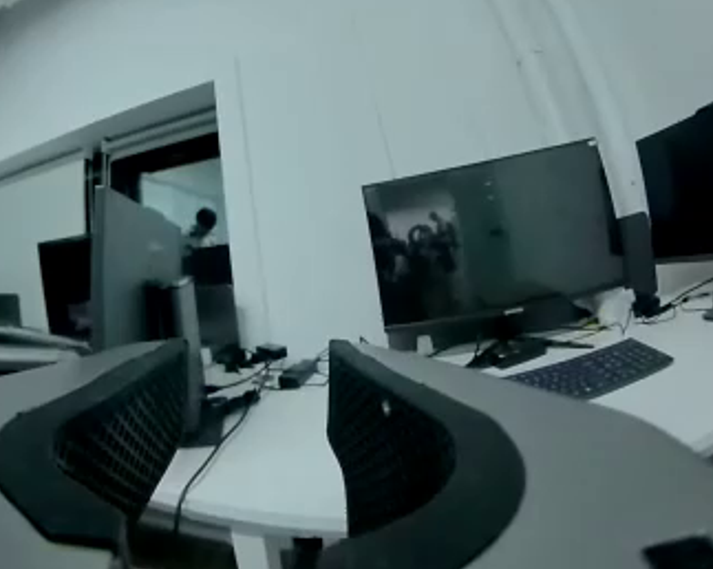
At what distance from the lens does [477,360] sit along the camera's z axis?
2.702 feet

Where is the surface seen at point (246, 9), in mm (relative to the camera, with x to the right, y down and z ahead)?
(-380, -1085, 977)

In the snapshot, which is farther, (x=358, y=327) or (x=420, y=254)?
(x=358, y=327)

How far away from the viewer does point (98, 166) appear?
1.25 m

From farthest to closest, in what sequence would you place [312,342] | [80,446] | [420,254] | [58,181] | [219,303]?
1. [58,181]
2. [312,342]
3. [219,303]
4. [420,254]
5. [80,446]

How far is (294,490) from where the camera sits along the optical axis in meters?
0.45

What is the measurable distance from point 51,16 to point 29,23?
27.9 centimetres

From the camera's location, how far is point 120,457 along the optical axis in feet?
0.25

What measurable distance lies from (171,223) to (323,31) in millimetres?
900

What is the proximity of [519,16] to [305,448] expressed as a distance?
52.56 inches

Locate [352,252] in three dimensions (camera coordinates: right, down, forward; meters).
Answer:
(-0.012, -0.098, 1.059)

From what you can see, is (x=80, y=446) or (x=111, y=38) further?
(x=111, y=38)

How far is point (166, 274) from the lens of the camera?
661 mm

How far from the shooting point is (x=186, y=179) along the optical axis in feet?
4.21

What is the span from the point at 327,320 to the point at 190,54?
3.833ft

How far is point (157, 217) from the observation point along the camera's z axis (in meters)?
0.58

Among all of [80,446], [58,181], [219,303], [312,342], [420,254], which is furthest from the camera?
[58,181]

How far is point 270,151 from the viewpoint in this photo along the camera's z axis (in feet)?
3.40

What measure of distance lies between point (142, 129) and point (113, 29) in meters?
0.58

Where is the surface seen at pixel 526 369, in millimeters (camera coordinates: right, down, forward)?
(371, 194, 761)

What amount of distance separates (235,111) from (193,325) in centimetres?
81.6

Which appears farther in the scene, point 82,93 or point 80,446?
point 82,93

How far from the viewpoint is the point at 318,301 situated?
1.07 meters
